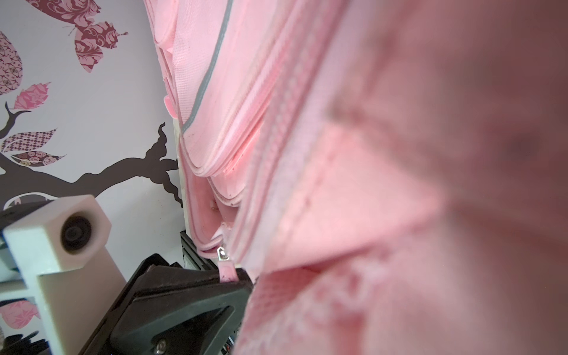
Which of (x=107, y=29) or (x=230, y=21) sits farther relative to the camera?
(x=107, y=29)

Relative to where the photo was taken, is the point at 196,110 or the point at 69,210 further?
the point at 196,110

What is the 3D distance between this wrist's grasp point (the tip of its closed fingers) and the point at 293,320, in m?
0.030

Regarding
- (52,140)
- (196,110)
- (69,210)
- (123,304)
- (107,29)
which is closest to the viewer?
(69,210)

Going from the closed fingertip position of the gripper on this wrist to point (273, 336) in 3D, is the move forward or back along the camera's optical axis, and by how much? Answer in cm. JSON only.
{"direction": "back", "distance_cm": 3.1}

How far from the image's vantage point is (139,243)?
56.8 centimetres

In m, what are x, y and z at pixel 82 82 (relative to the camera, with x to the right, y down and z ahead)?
(-0.472, -0.202, 0.478)

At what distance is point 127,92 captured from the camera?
532 millimetres

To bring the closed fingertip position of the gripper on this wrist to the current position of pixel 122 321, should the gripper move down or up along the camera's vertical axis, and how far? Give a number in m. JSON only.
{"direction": "down", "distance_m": 0.033}

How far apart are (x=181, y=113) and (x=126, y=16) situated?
1.804 feet

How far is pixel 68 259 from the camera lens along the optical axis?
0.346 feet

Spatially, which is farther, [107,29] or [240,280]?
[107,29]

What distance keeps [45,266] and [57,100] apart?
1.843ft

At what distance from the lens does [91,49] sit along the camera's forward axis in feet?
1.590

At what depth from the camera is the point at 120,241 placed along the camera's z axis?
540 millimetres

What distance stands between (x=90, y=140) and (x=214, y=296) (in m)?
0.581

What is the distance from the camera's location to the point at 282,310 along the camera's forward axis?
0.235ft

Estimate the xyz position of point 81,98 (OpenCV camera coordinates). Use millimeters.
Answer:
(-475, -167, 477)

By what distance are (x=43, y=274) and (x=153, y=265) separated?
0.074m

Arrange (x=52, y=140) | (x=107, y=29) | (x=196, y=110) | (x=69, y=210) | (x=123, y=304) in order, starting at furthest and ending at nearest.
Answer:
(x=107, y=29) → (x=52, y=140) → (x=196, y=110) → (x=123, y=304) → (x=69, y=210)

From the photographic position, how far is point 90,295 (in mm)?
127

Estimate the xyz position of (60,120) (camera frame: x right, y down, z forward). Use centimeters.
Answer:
(-50.3, -11.2, 45.8)

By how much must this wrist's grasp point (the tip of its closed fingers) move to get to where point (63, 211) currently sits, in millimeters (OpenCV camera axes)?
(-116, -31, 11)

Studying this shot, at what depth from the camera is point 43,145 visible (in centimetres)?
44.4

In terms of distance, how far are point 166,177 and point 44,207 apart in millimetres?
535

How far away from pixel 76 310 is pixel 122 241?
53.4 cm

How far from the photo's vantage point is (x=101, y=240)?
0.409 ft
